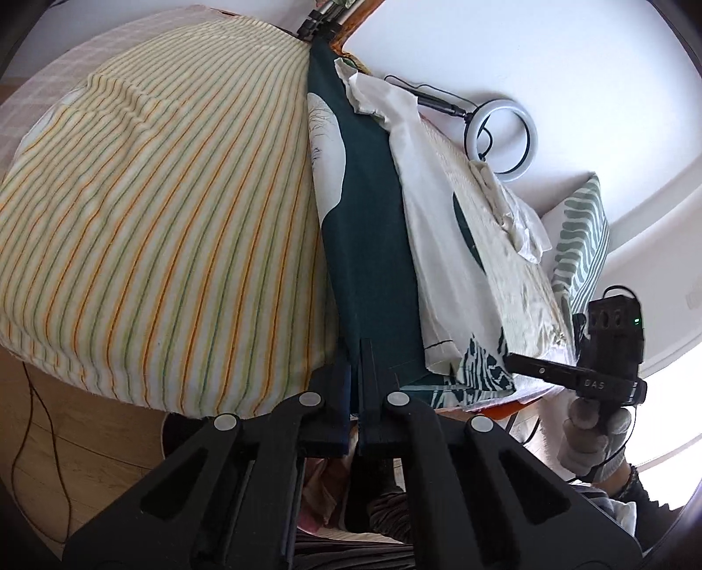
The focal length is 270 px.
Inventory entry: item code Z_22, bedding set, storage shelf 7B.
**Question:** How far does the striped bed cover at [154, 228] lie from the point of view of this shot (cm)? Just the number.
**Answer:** 9.9

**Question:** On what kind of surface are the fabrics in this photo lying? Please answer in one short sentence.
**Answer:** The fabrics are lying on a bed.

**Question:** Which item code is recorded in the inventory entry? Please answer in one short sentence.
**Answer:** The recorded item code is Z_22.

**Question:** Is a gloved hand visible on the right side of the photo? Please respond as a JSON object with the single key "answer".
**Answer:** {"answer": "yes"}

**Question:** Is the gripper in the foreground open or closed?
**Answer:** Nearly closed

